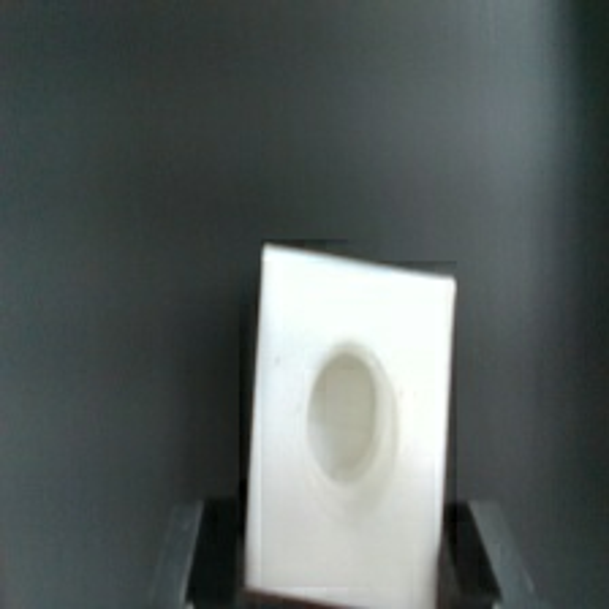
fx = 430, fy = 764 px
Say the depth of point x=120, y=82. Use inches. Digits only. 4.2
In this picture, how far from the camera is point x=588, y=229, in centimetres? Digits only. 11.0
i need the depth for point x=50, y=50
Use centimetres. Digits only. 10.8
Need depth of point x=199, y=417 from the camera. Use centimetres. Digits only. 10.8
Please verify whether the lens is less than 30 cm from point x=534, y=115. Yes
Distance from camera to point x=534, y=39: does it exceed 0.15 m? No
